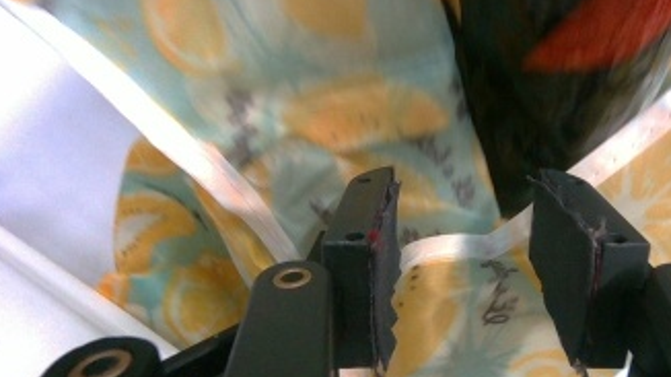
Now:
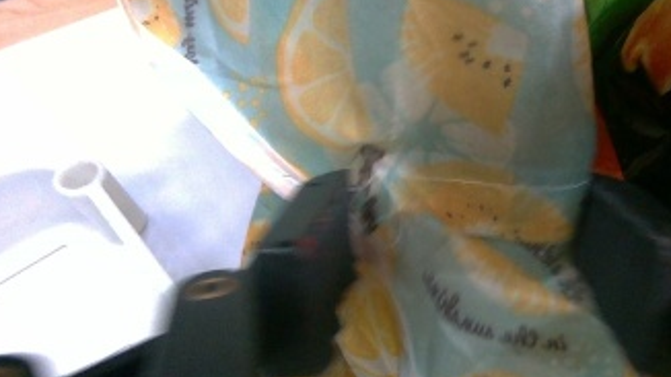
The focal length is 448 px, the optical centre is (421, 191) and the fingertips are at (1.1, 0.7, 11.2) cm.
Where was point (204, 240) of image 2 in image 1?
[69, 228]
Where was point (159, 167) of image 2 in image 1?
out of view
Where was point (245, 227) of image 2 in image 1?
[114, 207]
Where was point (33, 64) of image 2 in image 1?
out of view
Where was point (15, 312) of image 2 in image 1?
out of view
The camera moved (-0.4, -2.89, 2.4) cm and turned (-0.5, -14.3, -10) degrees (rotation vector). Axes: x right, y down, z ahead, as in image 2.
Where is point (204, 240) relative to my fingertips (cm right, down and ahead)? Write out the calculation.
In image 1: (69, 228)
Lens distortion: small
Without the rotation = (69, 228) rotated by (0.5, 14.3, 10) degrees = (222, 175)
Shift in y = 175 - 240 = -65 px
Pixels from centre = 175 - 191 = -16 px
Depth = (focal length * move down - pixels from centre * move ahead) / shift = (448 * (-2.89) - (-16) * 2.4) / (-65) = (-1294.72 - (-38.4)) / (-65) = -1256.32 / (-65) = 19.3 cm
Right of the camera = (x - centre x) * depth / focal length = (204 - 421) * 19.3 / 448 = -9.3 cm
Down from the camera = (y - centre y) * depth / focal length = (240 - 191) * 19.3 / 448 = 2.1 cm
From the fingertips = (right, down, depth) - fingertips = (-9.3, 2.1, 19.3) - (1.1, 0.7, 11.2) = (-10.4, 1.4, 8.1) cm
Is that point where the fingertips would close? no
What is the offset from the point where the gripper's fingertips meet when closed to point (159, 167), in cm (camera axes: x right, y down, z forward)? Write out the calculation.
In image 1: out of view, so can't triangulate
Depth by eye ≈ 21.0 cm
Right of the camera = (x - centre x) * depth / focal length = (159 - 421) * 21.0 / 448 = -12.3 cm
Down from the camera = (y - centre y) * depth / focal length = (167 - 191) * 21.0 / 448 = -1.1 cm
From the fingertips = (right, down, depth) - fingertips = (-12.3, -1.1, 21.0) - (1.1, 0.7, 11.2) = (-13.4, -1.8, 9.8) cm
Is that point where the fingertips would close? no
